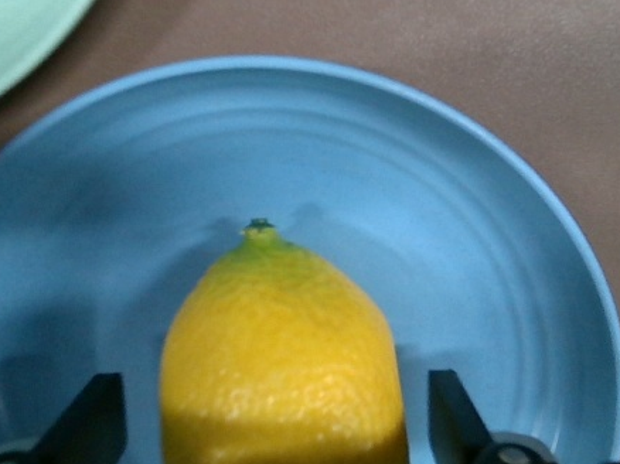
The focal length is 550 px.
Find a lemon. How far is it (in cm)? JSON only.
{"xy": [283, 409], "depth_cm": 11.0}
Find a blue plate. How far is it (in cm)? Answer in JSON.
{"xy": [62, 263], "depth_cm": 15.9}
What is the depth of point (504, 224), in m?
0.150
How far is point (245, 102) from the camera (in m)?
0.144
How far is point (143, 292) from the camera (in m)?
0.164
